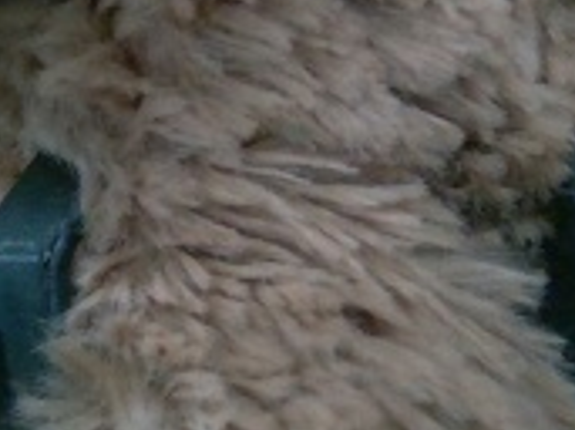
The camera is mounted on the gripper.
the point at 395,82 camera range = 7.9 cm.
the point at 18,398 observed depth = 7.8 cm.
the point at 374,283 observed depth = 7.5 cm.
measured depth of the point at 89,344 = 7.6 cm.
estimated 3D distance, the point at 395,82 to the point at 374,283 = 2.2 cm.
